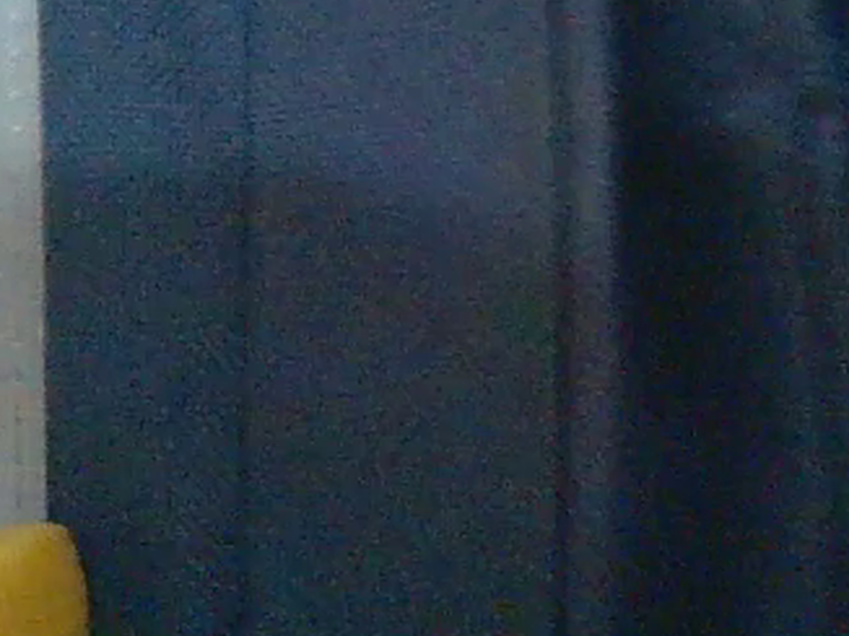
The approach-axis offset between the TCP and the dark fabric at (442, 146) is 20 millimeters.
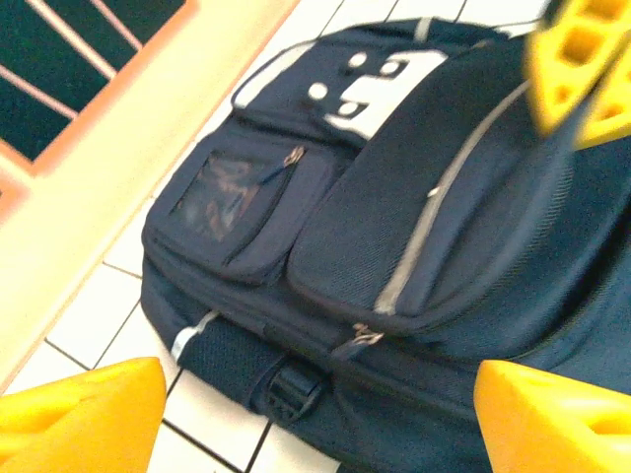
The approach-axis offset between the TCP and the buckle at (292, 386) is 108 millimeters.
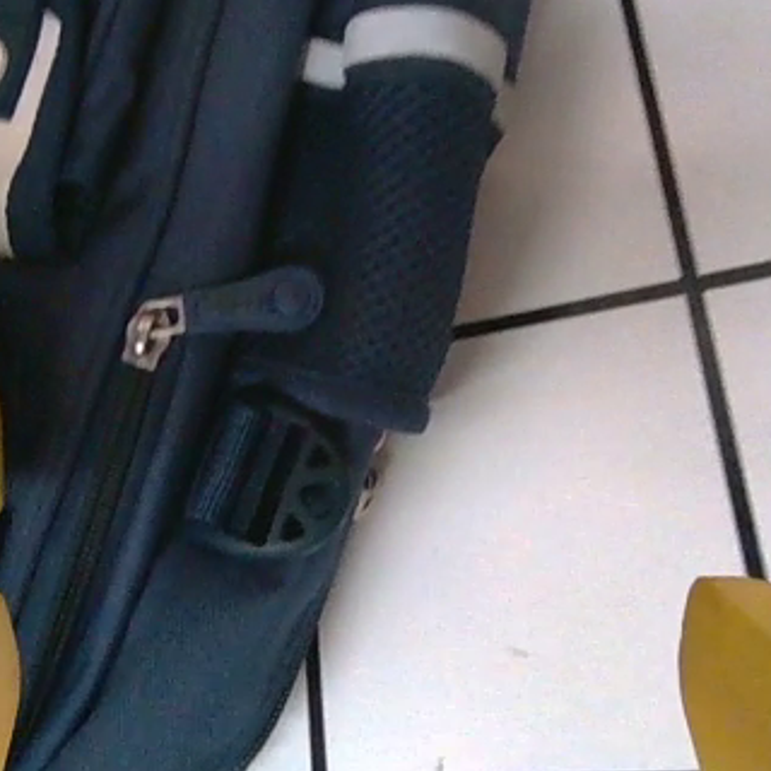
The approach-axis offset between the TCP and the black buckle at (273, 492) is 84 millimeters.
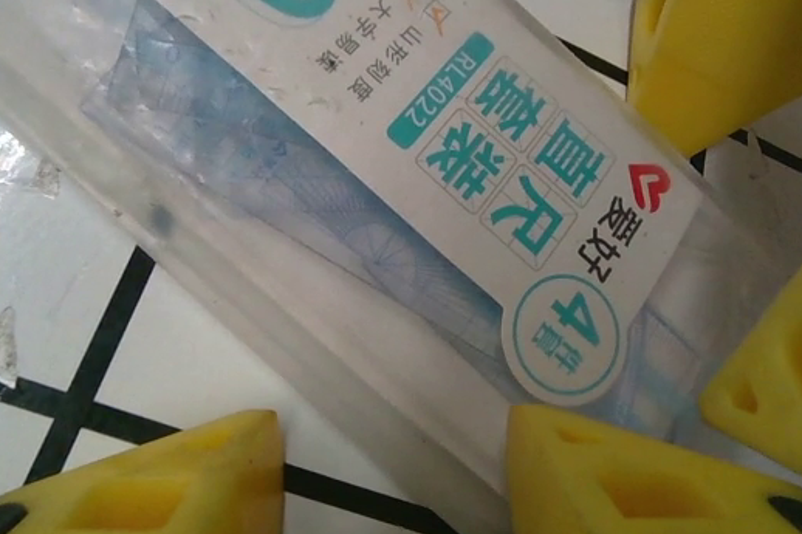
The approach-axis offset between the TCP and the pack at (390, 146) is 32 millimeters.
